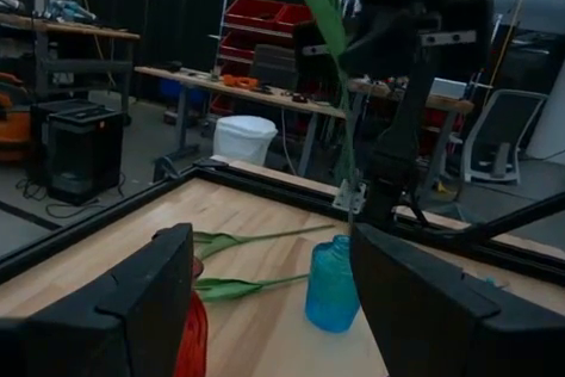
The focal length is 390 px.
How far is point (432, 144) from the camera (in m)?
2.832
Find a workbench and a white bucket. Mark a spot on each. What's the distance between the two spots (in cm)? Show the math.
Workbench: pixel (269, 99), depth ≈ 276.2 cm
White bucket: pixel (241, 138), depth ≈ 236.9 cm
Difference across the image ≈ 37.9 cm
Depth difference = 276.2 - 236.9 = 39.3 cm
Total distance = √(difference across the image² + depth difference²) = √(37.9² + 39.3²) = 54.6 cm
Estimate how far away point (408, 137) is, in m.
0.634
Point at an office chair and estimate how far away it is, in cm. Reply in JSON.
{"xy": [496, 137], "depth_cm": 261.4}
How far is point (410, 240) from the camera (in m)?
0.678
